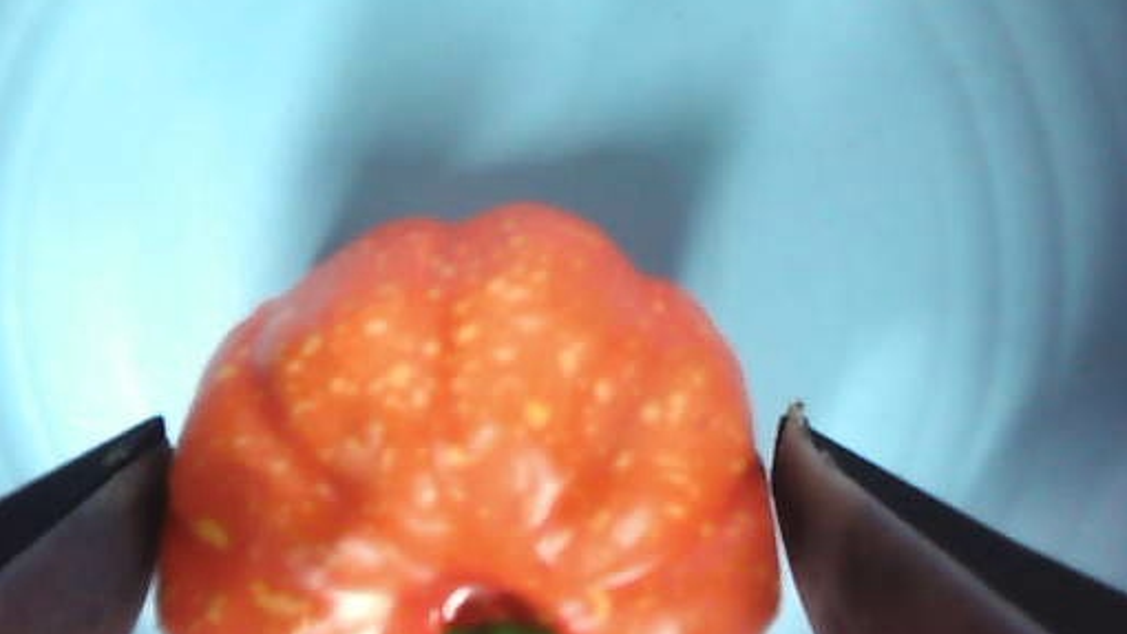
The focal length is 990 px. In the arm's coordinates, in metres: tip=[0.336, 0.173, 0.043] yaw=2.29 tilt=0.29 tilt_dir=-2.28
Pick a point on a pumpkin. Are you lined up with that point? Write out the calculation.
Pumpkin: at (469, 473)
Going straight down, the gripper lands at: (474, 443)
Gap right in the picture ≈ 0.000 m
Gap up in the picture ≈ 0.004 m
Picture right, in the arm's axes = (cos(yaw), sin(yaw)) = (cos(2.29), sin(2.29)) = (-0.659, 0.752)
Picture up, in the arm's axes = (-sin(yaw), cos(yaw)) = (-0.752, -0.659)
Move = gap right * picture right + gap up * picture up = 0.000 * (-0.659, 0.752) + 0.004 * (-0.752, -0.659) = (-0.003, -0.003) m
Goal = tip + move = (0.336, 0.173) + (-0.003, -0.003) = (0.333, 0.170) m
Length of the move = sqrt((-0.003)^2 + (-0.003)^2) = 0.004 m
Lined up (within 0.02 m)? 0.004 < 0.02, so yes
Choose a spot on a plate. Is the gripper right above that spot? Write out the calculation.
Plate: at (82, 56)
Going straight down, the gripper lands at: (474, 443)
Gap right in the picture ≈ -0.062 m
Gap up in the picture ≈ 0.053 m
Picture right, in the arm's axes = (cos(yaw), sin(yaw)) = (cos(2.29), sin(2.29)) = (-0.659, 0.752)
Picture up, in the arm's axes = (-sin(yaw), cos(yaw)) = (-0.752, -0.659)
Move = gap right * picture right + gap up * picture up = -0.062 * (-0.659, 0.752) + 0.053 * (-0.752, -0.659) = (0.001, -0.082) m
Goal = tip + move = (0.336, 0.173) + (0.001, -0.082) = (0.337, 0.091) m
Length of the move = sqrt(0.001^2 + (-0.082)^2) = 0.082 m
Lined up (within 0.02 m)? 0.082 >= 0.02, so no
